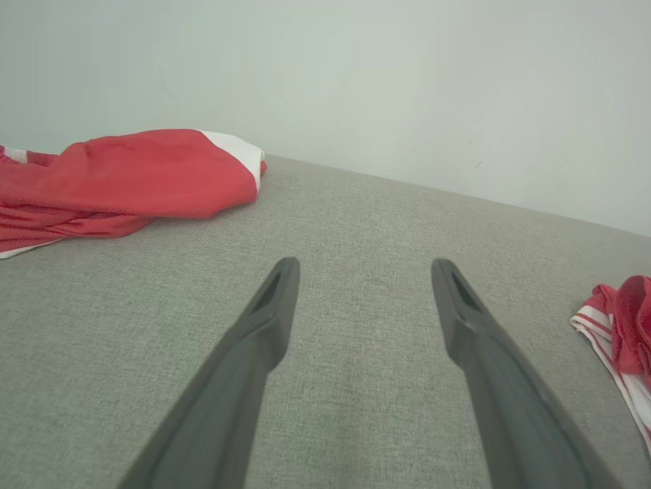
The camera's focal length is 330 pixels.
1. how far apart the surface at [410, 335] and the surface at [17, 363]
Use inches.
8.9 in.
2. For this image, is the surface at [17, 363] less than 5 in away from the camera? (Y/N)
N.
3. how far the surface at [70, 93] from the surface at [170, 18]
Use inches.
9.8 in.
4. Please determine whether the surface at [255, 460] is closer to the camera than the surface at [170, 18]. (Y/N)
Y.
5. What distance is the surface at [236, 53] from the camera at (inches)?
21.9 in.
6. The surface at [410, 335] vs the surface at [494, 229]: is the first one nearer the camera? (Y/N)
Y.
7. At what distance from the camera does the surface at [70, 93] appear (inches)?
24.6 in.
